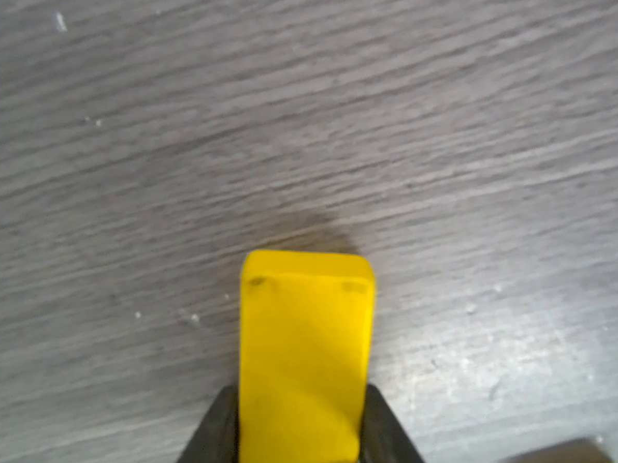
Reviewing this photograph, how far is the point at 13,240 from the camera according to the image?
0.084m

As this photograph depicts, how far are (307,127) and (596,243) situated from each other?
0.078 m

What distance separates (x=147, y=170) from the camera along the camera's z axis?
8.2 centimetres

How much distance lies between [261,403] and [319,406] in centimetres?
1.3

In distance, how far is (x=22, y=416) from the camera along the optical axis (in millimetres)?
96

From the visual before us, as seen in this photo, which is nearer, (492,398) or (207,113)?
(207,113)

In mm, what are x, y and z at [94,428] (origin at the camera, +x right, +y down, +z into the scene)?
(-61, 52, 98)

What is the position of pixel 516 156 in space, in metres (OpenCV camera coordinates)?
(0.050, -0.017, 0.086)

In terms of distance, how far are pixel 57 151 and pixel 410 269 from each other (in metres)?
0.092

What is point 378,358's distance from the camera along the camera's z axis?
0.097 meters

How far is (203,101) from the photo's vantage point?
0.079 meters

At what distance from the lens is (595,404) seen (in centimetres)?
10.3

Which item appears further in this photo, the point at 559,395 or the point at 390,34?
the point at 559,395

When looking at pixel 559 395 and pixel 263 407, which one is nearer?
pixel 263 407

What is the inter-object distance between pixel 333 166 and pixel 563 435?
98 millimetres

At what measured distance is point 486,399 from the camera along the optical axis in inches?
3.98

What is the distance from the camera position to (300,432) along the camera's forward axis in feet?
0.270
